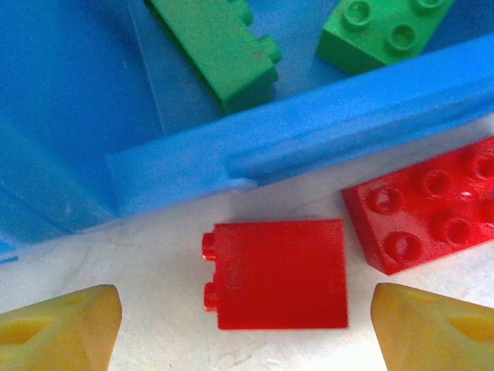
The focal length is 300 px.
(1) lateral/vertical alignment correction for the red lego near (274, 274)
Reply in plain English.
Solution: Before approaching the red lego near (274, 274), the arm must first move 0.9 centimeters to the right and 1.0 centimeters up.
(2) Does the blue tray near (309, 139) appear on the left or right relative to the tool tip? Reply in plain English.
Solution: In the photo, the blue tray near (309, 139) is found to the right of the gripper.
